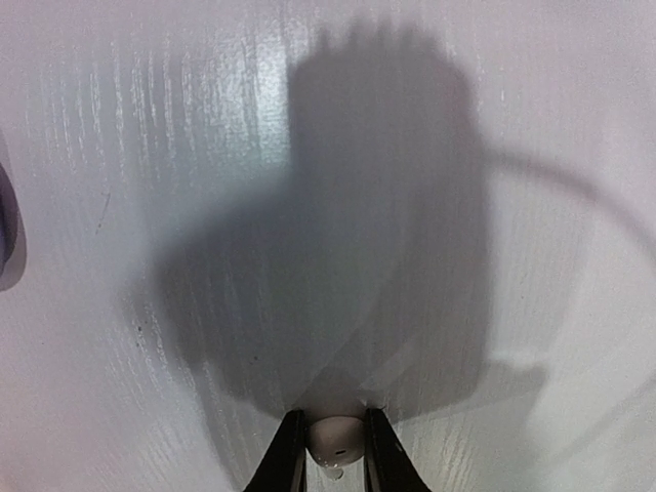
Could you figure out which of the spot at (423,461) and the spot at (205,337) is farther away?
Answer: spot at (423,461)
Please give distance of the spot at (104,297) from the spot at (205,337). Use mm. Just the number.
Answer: 30
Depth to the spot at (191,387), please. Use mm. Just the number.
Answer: 89
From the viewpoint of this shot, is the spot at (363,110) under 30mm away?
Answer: No.
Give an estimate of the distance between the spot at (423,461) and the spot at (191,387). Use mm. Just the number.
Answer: 82
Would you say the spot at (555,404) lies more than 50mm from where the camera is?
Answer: Yes.
